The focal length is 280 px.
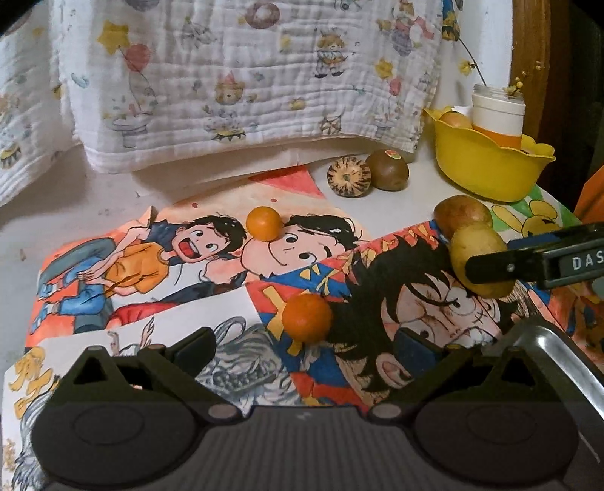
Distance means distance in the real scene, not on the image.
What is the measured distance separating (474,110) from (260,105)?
0.963 ft

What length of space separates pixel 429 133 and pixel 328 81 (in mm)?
222

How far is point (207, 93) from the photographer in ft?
0.717

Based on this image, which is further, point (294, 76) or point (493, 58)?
point (493, 58)

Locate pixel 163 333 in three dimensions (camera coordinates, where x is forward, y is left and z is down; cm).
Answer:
(18.7, 10.7, 5.4)

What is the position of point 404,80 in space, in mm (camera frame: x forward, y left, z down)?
(294, -130, -238)

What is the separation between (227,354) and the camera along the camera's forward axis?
177mm

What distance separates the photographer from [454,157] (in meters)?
0.325

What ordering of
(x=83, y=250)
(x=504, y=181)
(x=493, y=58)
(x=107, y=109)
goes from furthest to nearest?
(x=493, y=58) → (x=504, y=181) → (x=83, y=250) → (x=107, y=109)

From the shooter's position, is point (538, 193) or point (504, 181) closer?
point (504, 181)

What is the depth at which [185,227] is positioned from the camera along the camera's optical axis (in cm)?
28.9

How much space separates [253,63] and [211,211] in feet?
0.563

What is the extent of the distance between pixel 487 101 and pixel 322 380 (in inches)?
14.89

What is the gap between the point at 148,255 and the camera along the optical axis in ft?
0.828

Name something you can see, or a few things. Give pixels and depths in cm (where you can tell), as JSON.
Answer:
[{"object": "metal tray", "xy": [547, 340]}, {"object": "patterned cloth", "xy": [245, 76], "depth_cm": 22.8}, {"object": "small orange", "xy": [306, 317], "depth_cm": 17.3}]

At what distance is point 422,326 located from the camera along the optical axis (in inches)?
7.53

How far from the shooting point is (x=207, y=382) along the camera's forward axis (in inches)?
6.24

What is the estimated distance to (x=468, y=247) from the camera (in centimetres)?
19.8
